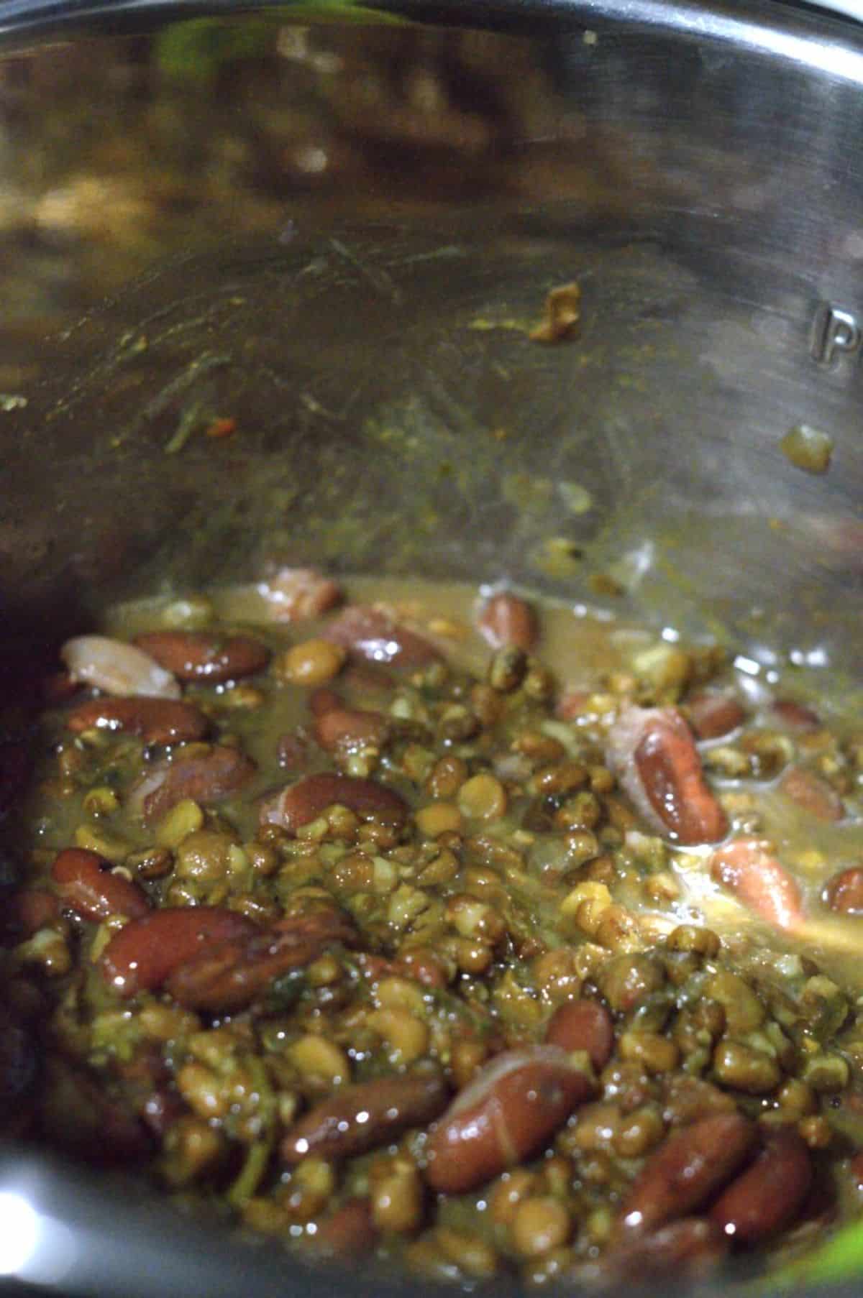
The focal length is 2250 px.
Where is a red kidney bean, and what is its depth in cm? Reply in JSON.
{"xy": [255, 961], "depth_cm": 21.2}
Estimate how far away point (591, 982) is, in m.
0.222
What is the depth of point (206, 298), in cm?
24.8
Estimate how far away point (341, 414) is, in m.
0.262
